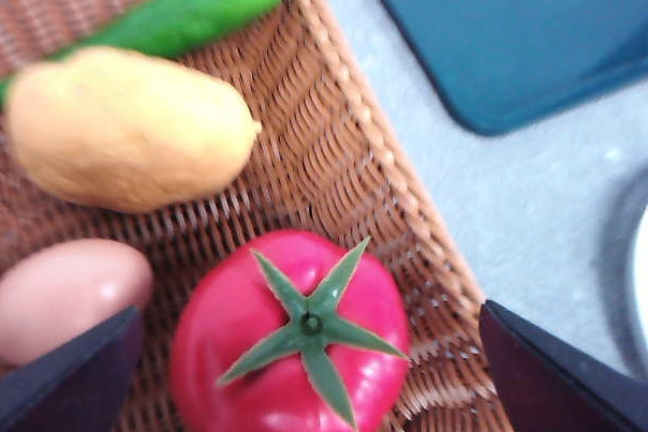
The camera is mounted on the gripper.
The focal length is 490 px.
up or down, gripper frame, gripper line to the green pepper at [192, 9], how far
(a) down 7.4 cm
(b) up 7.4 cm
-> b
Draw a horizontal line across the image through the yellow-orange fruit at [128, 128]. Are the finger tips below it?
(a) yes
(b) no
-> a
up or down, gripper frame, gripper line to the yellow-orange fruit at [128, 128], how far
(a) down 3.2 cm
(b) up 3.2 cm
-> b
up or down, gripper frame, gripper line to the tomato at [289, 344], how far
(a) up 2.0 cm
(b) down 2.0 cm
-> b
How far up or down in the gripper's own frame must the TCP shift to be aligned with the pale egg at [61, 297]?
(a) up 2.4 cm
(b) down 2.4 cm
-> b
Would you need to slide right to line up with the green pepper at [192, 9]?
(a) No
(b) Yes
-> a
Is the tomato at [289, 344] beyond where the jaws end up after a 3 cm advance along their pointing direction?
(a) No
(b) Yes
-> a
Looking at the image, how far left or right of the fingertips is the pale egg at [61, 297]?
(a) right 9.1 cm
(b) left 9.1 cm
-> b
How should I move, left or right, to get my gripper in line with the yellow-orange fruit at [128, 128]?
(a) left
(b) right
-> a
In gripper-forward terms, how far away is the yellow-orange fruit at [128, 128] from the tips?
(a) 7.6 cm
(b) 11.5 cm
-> a
